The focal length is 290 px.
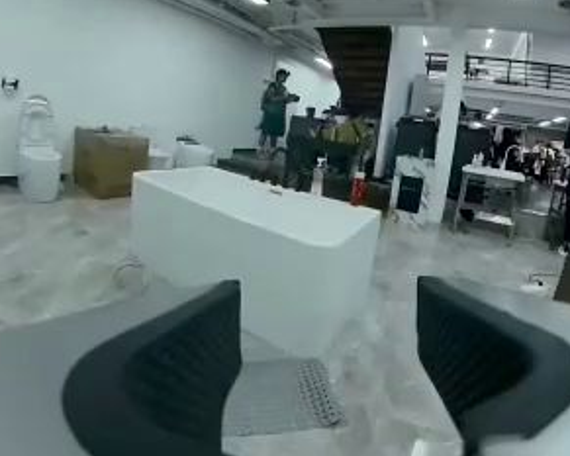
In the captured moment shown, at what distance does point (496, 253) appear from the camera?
2.650 meters

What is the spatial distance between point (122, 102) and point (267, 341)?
3500mm

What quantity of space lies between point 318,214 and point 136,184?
1.179 metres

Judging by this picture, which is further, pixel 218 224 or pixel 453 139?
pixel 453 139

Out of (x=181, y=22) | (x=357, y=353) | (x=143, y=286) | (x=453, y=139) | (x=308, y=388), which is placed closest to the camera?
(x=308, y=388)

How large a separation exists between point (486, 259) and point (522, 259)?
0.445 meters

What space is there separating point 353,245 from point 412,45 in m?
4.581

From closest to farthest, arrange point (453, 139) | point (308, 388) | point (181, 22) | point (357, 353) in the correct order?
point (308, 388) → point (357, 353) → point (453, 139) → point (181, 22)

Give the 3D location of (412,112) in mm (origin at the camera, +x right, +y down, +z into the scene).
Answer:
(2294, -2030, 4728)

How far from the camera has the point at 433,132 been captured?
3518 millimetres

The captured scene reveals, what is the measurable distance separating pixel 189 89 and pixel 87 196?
7.425 ft

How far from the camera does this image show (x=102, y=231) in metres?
2.312

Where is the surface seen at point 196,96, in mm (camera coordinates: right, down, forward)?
(-1460, -2002, 4367)

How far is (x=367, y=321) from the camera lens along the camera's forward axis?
1.670m

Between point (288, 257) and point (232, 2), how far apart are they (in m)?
4.543

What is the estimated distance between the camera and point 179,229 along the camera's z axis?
1.670 meters

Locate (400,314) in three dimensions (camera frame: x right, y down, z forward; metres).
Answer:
(0.669, 0.542, 1.734)

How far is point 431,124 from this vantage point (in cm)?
351.4

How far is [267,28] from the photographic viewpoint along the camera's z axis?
4.406 meters

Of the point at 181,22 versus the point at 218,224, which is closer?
the point at 218,224

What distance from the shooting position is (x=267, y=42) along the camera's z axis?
4997 mm

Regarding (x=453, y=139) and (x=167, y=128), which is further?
(x=167, y=128)

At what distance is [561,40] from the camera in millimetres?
5441
